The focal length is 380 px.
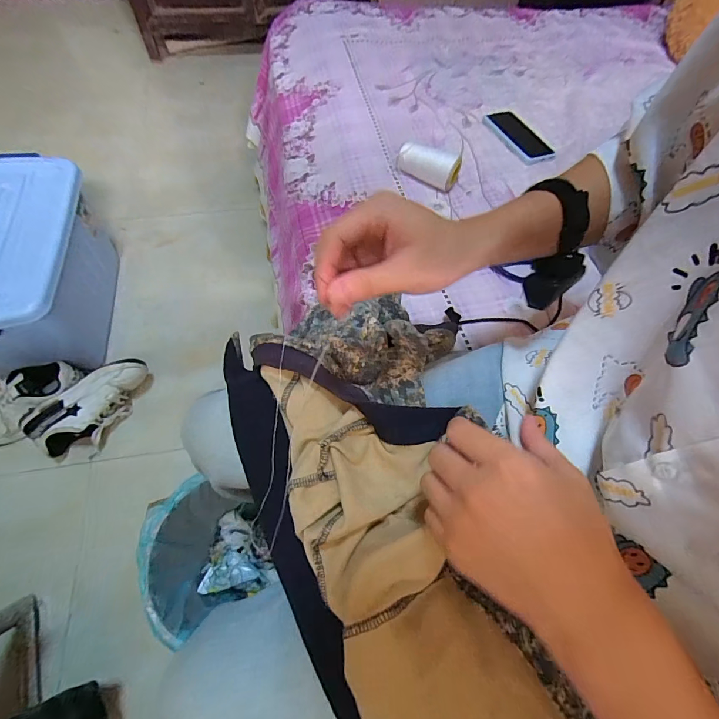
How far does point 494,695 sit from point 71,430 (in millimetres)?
894

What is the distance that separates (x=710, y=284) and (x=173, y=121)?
169.3 cm

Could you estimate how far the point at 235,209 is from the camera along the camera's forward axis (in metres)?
1.235

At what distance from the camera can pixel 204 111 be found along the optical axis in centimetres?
155.7

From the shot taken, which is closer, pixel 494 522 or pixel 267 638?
pixel 494 522

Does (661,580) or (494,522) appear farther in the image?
(661,580)

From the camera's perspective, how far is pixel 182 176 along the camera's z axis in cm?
126.8

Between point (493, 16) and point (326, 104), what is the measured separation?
654 mm

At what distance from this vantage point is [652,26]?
3.569ft

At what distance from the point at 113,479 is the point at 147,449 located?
3.53 inches

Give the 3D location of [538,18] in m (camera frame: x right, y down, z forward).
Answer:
(0.497, -0.946, 1.058)

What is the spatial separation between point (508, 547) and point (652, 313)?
0.206 m

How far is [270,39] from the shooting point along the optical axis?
94.3 cm

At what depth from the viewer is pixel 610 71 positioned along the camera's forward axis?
37.20 inches

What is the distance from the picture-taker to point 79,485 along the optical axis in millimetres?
831

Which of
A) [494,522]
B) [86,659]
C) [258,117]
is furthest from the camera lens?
[258,117]

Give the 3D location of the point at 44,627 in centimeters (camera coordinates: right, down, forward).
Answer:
(-59.3, 50.5, 71.2)

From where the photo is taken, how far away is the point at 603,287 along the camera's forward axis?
11.46 inches

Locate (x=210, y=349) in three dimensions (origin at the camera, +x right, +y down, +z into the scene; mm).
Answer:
(-399, -25, 1018)

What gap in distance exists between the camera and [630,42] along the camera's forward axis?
1.019 metres

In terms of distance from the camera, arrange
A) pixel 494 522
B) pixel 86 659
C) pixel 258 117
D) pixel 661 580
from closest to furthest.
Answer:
pixel 494 522
pixel 661 580
pixel 86 659
pixel 258 117

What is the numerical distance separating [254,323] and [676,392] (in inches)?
38.23

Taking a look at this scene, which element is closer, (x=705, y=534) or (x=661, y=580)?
(x=705, y=534)
